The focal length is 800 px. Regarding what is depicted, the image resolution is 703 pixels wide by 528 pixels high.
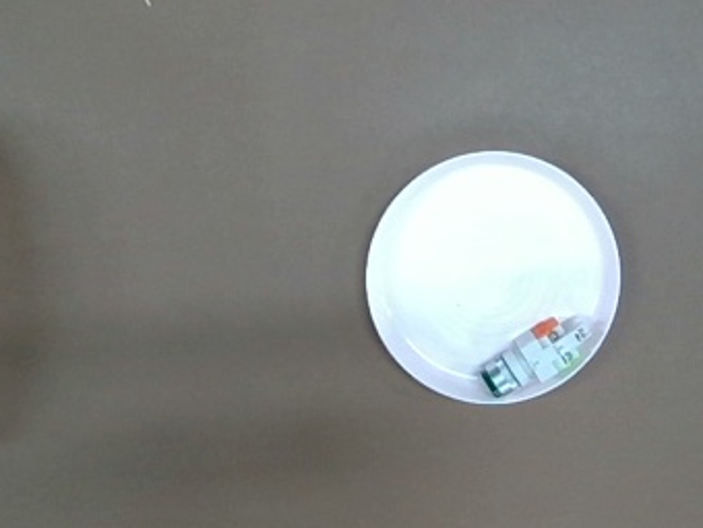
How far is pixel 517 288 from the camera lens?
0.587 meters

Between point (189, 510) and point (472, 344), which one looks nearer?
point (472, 344)

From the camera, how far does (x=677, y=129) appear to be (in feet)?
1.867

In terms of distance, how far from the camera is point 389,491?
61.5 centimetres

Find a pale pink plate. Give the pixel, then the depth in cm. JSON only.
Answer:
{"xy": [466, 257], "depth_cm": 58.8}

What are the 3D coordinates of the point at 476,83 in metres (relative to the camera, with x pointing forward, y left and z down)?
(0.581, -0.091, -0.130)

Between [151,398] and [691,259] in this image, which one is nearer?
[691,259]

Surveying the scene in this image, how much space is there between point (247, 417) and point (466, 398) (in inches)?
6.69

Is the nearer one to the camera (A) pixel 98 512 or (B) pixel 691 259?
(B) pixel 691 259

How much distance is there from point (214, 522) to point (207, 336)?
0.488ft

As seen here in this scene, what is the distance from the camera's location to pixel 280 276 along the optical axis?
60.8 centimetres

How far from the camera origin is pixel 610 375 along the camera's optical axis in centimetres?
59.0

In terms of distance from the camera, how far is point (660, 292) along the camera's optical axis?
0.581 meters

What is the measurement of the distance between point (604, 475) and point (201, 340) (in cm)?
32.6

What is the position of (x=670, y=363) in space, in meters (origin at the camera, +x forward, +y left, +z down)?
(0.585, -0.241, 0.075)

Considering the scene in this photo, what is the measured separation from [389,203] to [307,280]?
0.085 metres

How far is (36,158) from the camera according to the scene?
61.9 cm

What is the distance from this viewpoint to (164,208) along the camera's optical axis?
2.009 feet
